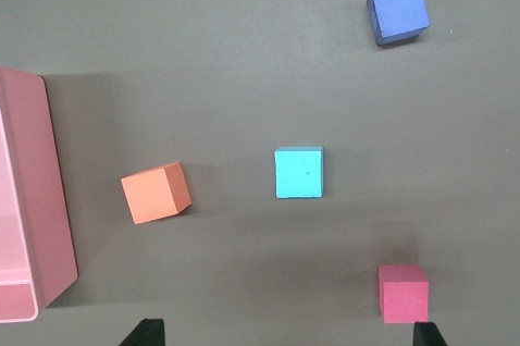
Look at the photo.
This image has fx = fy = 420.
For a loop over y counting up from 0 in top-left-origin pixel coordinates, which is reached first, the red block seen at (x=405, y=286) or the blue block seen at (x=397, y=11)?
Answer: The blue block.
If this photo were placed immediately to the right of another photo, would the orange block seen at (x=158, y=194) be closer to the join than to this photo's outer edge?
Answer: Yes.
Picture this frame reflected across its vertical center line. On which side of the orange block seen at (x=158, y=194), left or right, does the red block seen at (x=405, y=286) land?
Answer: Left.
In a left-right flipped copy of this image, is the red block seen at (x=405, y=286) to the right or left of the gripper?
Answer: Left.
